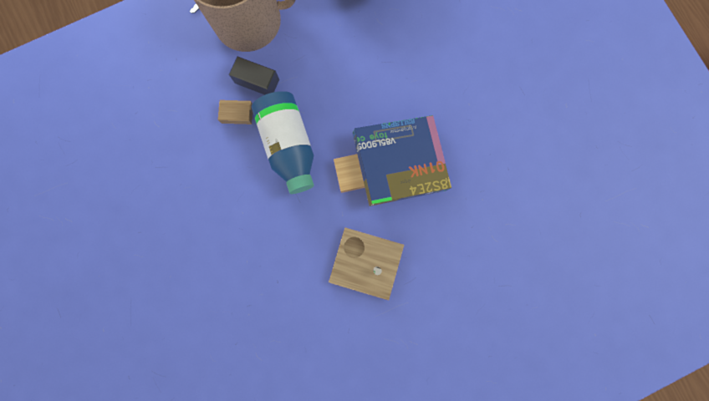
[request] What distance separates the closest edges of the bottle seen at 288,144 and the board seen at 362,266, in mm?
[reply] 61
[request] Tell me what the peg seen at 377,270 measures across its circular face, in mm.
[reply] 9
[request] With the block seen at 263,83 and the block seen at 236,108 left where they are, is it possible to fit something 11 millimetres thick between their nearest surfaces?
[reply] Yes
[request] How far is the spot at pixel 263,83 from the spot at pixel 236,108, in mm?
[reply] 47
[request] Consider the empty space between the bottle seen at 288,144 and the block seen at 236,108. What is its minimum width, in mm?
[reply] 8
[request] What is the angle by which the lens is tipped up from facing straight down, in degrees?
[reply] 8
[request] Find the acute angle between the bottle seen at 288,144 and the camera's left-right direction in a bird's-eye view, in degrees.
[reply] 71
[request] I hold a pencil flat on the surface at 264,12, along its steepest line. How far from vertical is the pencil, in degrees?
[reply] 0
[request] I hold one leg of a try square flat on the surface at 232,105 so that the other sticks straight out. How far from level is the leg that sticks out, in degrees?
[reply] 90
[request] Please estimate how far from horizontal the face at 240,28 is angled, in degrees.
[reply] 90
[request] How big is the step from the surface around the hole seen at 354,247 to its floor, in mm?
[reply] 7
